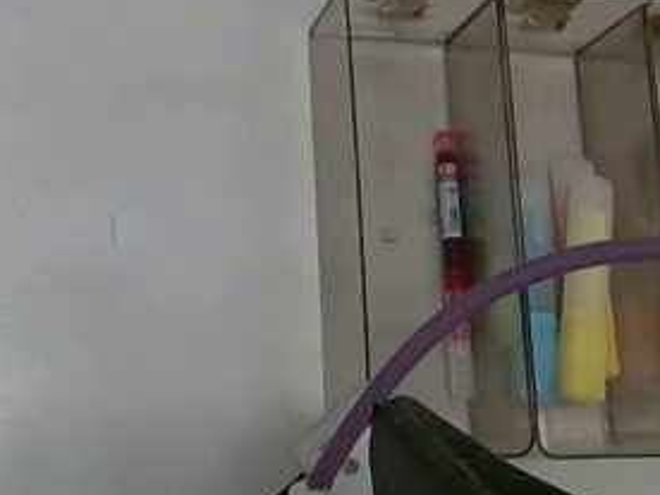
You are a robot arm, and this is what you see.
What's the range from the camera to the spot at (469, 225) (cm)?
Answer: The camera depth at the spot at (469, 225) is 50.0 cm.
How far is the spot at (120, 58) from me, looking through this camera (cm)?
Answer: The photo places the spot at (120, 58) at a depth of 47.0 cm.
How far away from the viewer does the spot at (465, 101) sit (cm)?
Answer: Looking through the camera, the spot at (465, 101) is about 50.6 cm away.
